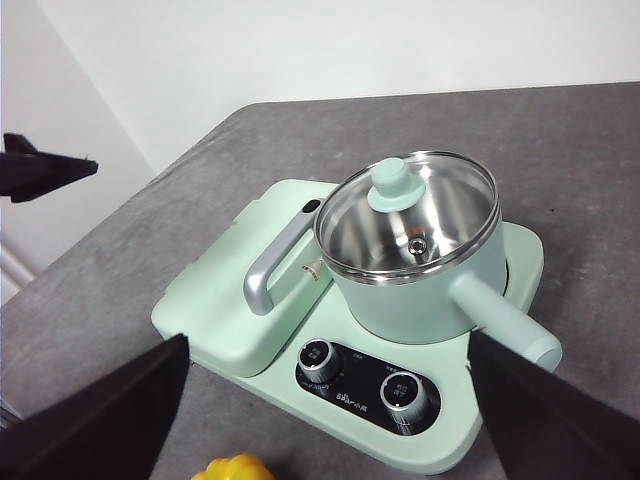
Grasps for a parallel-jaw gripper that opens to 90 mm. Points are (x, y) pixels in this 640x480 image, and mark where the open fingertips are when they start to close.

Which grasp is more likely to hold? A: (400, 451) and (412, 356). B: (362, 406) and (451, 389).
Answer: B

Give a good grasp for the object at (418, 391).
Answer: [[358, 408], [457, 392]]

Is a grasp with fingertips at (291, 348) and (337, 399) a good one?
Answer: Yes

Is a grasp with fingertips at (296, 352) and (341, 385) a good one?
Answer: Yes

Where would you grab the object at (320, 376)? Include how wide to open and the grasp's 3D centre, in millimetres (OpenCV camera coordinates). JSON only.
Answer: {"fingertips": [[295, 349], [351, 379]], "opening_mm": 68, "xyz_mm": [-6, 111, 399]}

